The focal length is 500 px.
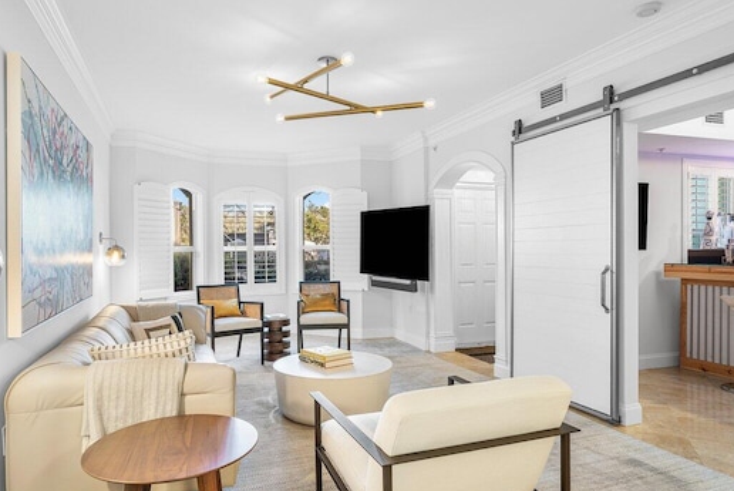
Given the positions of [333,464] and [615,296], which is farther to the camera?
[615,296]

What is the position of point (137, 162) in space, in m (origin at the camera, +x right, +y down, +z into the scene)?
(-2.80, -1.00, 5.95)

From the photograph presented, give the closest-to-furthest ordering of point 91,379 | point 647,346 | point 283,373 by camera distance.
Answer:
point 91,379 → point 283,373 → point 647,346

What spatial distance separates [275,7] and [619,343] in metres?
3.23

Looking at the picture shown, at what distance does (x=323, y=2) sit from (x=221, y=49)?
997 millimetres

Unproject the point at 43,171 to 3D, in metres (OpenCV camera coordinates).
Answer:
(-1.74, -0.40, 2.61)

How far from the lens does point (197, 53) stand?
3.61 m

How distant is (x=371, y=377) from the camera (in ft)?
11.4

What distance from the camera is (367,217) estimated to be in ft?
22.1

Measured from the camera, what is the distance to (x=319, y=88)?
443 cm

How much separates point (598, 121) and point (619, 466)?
235 centimetres

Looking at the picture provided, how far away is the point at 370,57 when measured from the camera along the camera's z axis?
12.4 ft

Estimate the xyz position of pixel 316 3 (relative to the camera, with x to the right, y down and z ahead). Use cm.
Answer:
(-30, -142, 295)

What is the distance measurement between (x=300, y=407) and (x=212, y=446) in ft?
5.72

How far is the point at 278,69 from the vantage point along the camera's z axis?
3.91 metres

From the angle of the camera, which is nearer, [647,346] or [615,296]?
[615,296]

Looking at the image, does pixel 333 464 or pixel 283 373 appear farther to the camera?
pixel 283 373

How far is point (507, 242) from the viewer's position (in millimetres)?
4824

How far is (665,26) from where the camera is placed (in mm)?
3301

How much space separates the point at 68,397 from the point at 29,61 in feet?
5.83

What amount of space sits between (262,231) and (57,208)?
14.3 feet

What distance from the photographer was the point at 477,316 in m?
6.65

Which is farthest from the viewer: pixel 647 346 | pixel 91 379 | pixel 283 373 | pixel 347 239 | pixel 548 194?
pixel 347 239
